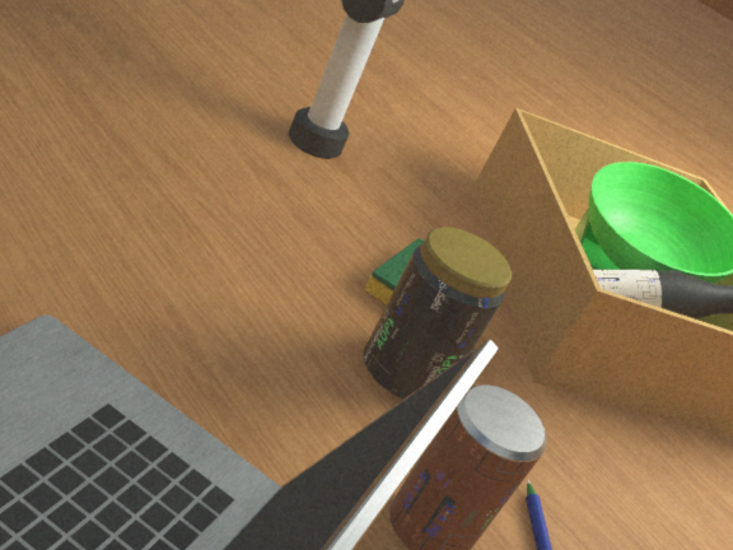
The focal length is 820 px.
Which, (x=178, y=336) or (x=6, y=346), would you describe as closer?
(x=6, y=346)

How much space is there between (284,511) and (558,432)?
37.5 cm

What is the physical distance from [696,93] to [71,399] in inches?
77.96

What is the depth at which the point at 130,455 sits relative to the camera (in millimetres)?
534

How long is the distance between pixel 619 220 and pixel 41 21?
0.758 meters

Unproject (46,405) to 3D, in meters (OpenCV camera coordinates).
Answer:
(-0.212, 0.087, 0.541)

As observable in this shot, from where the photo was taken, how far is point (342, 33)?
93.7 cm

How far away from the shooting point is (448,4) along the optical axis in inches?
73.07

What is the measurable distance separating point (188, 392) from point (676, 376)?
0.478 m

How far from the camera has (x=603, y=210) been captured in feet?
3.311

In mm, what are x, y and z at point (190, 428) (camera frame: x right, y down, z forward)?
(-124, 108, 573)

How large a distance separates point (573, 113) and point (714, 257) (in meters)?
0.649

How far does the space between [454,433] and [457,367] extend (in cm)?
10.3

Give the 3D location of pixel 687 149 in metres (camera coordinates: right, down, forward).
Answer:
(0.661, -0.258, 1.675)

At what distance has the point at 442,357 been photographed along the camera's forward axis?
672mm

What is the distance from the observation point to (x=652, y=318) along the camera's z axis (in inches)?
29.89

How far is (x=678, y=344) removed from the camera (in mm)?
779

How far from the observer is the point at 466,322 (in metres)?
0.652

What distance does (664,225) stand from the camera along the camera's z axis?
40.54 inches
